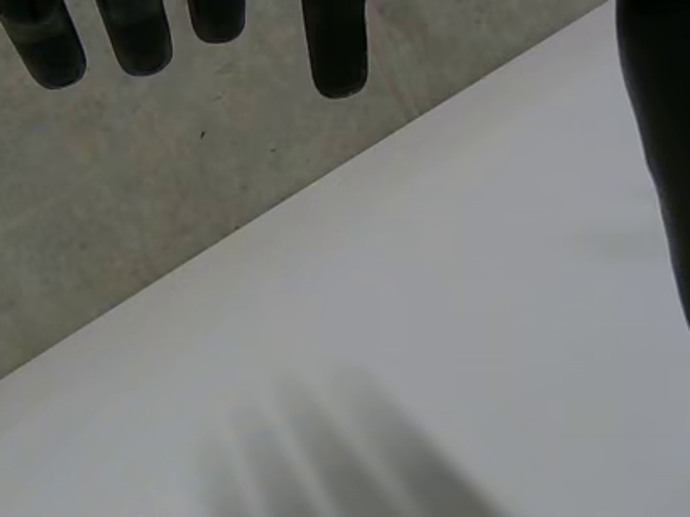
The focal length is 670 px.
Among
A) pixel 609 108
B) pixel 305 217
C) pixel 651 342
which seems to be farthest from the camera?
pixel 305 217

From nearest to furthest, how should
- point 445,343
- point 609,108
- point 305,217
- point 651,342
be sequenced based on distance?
1. point 651,342
2. point 445,343
3. point 609,108
4. point 305,217

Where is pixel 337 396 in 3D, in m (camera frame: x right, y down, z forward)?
(-0.004, 0.068, 0.327)

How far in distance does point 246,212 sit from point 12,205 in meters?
0.217

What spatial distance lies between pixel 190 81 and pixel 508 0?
35.7 cm

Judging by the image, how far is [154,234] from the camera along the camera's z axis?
65.8 centimetres

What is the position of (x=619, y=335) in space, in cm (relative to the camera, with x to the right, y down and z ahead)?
(11.1, 3.1, 26.7)

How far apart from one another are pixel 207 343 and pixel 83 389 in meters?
0.117

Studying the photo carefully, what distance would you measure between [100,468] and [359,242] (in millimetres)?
229

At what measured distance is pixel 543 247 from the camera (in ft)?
1.164

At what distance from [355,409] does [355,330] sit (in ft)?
0.236

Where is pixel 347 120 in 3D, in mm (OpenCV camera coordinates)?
(3, -144, 698)

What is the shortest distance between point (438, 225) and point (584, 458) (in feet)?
0.788

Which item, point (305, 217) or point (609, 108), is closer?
point (609, 108)

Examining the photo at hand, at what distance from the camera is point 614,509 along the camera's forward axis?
0.201 metres

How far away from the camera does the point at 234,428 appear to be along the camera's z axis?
0.348m

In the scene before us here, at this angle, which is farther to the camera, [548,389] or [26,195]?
[26,195]

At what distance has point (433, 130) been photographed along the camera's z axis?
64.4cm

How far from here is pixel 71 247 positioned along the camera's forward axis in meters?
0.636

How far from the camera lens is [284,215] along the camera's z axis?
64.3 centimetres

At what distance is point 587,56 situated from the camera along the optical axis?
0.613 meters

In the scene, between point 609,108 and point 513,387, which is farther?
point 609,108

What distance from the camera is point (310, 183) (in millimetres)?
697
